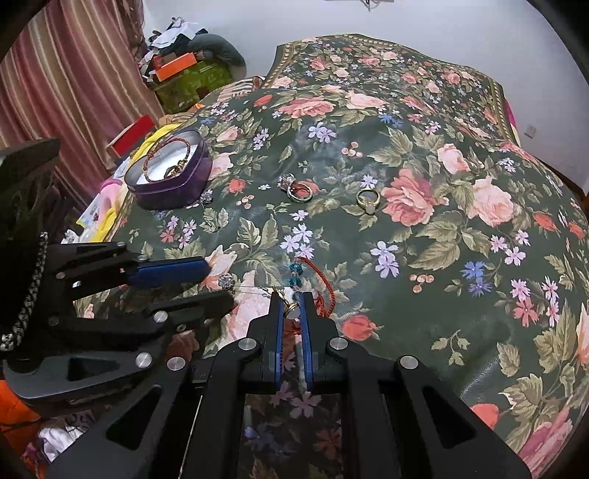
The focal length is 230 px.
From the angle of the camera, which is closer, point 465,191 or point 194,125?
point 465,191

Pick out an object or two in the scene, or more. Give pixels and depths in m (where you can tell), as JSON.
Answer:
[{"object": "red beaded bracelet", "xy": [168, 155]}, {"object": "floral bedspread", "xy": [423, 258], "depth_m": 0.125}, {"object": "gold ring", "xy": [368, 200]}, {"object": "silver ring", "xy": [300, 192]}, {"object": "purple heart-shaped box", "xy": [172, 184], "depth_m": 0.180}]

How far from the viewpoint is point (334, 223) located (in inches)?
6.43

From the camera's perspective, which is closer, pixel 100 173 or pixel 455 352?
pixel 455 352

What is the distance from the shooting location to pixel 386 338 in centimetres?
10.2

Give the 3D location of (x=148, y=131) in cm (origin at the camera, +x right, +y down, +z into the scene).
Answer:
(-74.1, -59.9, 94.5)

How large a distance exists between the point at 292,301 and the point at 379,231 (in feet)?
0.261

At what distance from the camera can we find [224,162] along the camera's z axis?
22.7 centimetres

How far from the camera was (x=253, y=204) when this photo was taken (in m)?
0.187

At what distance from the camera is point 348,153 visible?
0.188 metres

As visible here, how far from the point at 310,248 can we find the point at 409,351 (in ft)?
0.304

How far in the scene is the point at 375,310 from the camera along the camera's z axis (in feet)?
0.390

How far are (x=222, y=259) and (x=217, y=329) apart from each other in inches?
2.04

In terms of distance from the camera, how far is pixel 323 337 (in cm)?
8.3

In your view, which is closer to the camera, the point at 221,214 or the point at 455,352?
the point at 455,352

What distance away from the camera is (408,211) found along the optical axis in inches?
6.12

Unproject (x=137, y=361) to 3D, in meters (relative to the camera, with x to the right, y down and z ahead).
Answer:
(-0.056, 0.044, 0.063)

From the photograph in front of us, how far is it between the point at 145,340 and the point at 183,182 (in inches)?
5.75
